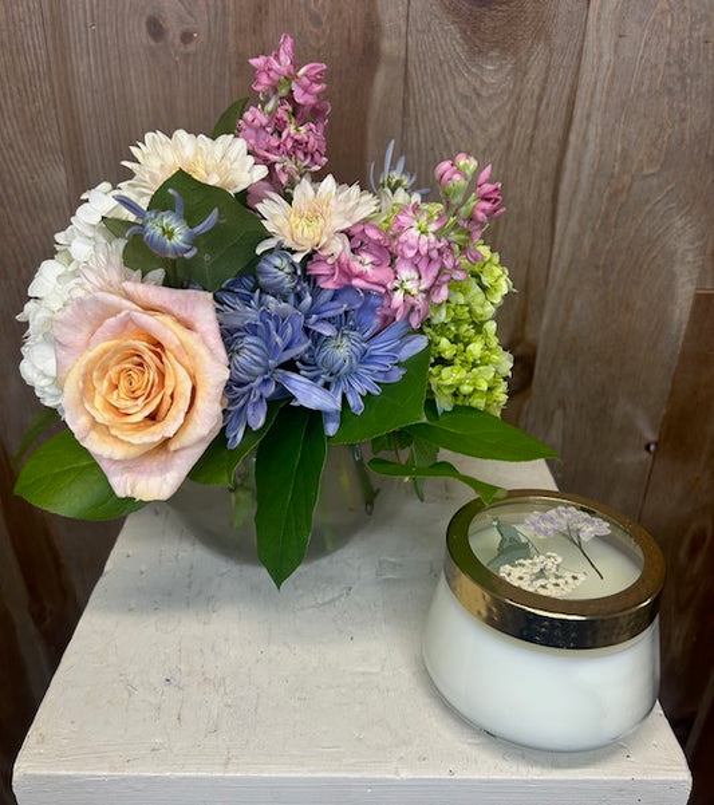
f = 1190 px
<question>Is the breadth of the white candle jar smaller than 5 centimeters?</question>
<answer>No.</answer>
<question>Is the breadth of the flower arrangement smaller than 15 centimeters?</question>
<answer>No.</answer>
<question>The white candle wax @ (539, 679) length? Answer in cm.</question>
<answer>10.0</answer>
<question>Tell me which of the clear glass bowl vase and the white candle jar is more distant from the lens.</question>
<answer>clear glass bowl vase</answer>
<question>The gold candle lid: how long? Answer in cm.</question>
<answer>9.5</answer>
